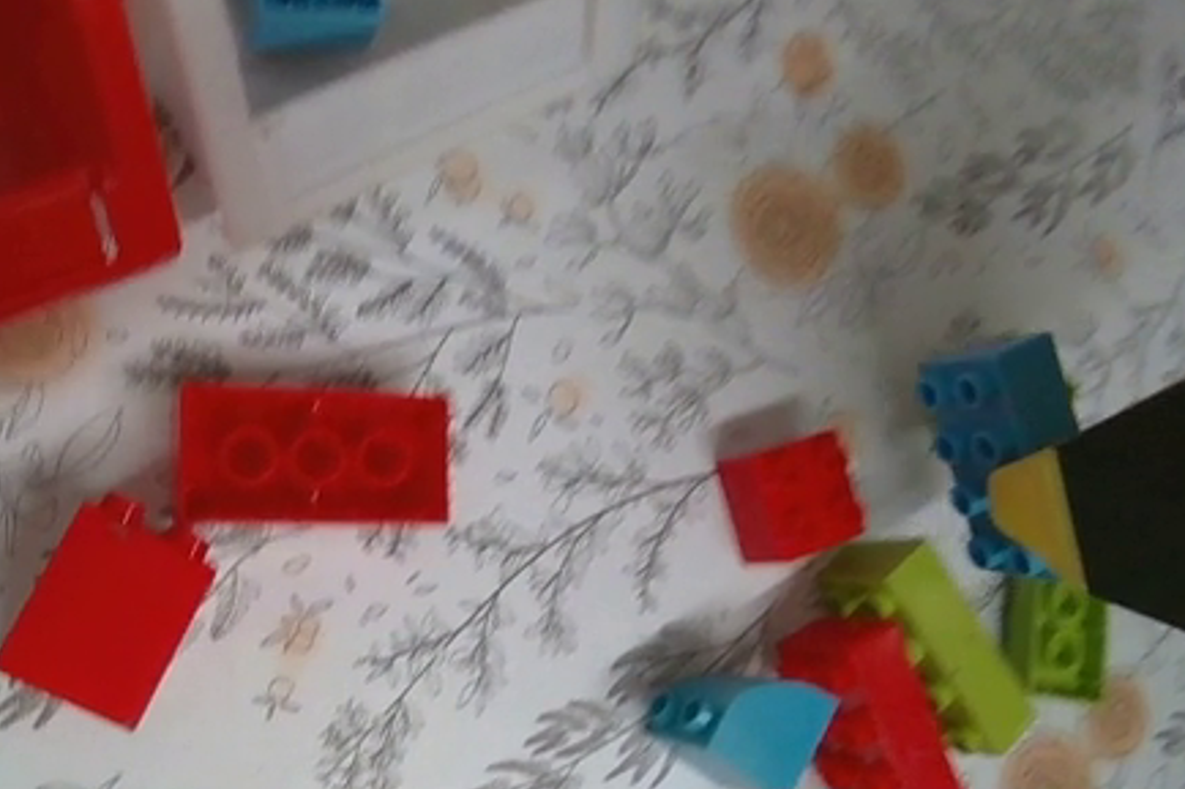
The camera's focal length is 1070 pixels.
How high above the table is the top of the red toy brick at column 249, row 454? Around 0.9 inches
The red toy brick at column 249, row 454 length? Around 2.5 inches
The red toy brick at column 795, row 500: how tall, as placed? Around 0.8 inches
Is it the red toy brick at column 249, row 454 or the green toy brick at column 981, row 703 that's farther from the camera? The green toy brick
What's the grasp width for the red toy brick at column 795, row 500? Around 1.3 inches
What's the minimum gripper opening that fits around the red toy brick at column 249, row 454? Around 1.2 inches
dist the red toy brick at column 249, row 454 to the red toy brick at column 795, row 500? Around 6.0 inches
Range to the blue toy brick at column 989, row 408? Around 10.8 inches
